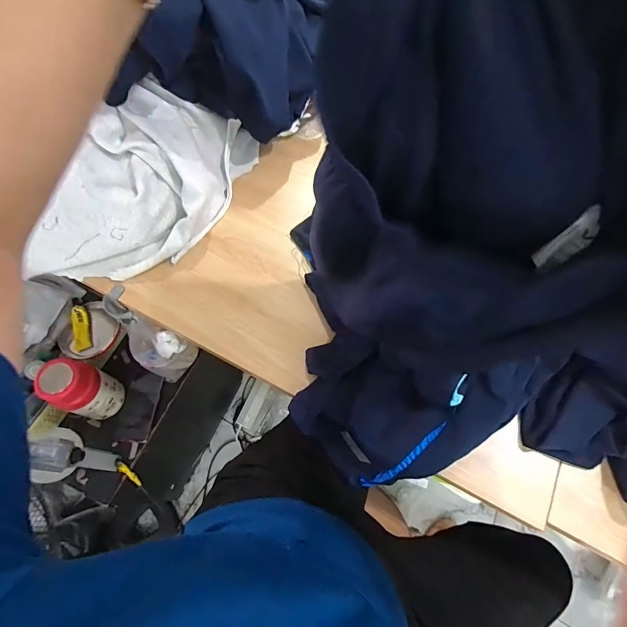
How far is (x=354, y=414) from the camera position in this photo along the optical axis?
0.50m

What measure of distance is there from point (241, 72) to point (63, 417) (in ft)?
2.74

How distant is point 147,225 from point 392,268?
18.31 inches

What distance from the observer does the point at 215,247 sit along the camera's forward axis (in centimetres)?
62.1

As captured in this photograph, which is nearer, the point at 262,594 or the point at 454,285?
the point at 262,594

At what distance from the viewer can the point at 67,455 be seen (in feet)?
2.15

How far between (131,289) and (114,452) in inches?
17.42

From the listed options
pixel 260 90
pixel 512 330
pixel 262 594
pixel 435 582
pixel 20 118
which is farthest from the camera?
pixel 260 90

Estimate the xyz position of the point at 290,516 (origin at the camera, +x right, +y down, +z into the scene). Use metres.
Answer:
(-0.027, 0.239, 0.419)

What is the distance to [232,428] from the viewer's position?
1.27 meters

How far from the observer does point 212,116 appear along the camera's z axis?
0.66 meters

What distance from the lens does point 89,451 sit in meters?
0.79

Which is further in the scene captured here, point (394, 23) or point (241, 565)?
point (241, 565)

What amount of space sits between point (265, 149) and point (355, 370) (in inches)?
19.12

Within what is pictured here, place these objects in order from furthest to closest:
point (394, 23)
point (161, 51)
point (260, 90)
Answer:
point (260, 90) > point (161, 51) > point (394, 23)

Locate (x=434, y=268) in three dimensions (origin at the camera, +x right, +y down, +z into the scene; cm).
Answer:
(8.9, -3.3, 26.0)

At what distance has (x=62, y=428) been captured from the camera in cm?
83.2

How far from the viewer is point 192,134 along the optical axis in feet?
2.14

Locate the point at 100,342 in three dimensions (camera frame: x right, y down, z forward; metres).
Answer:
(-0.492, 0.067, 0.821)

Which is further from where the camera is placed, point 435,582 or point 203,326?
point 203,326

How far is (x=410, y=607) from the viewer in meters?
0.43

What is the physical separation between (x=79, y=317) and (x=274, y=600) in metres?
0.82
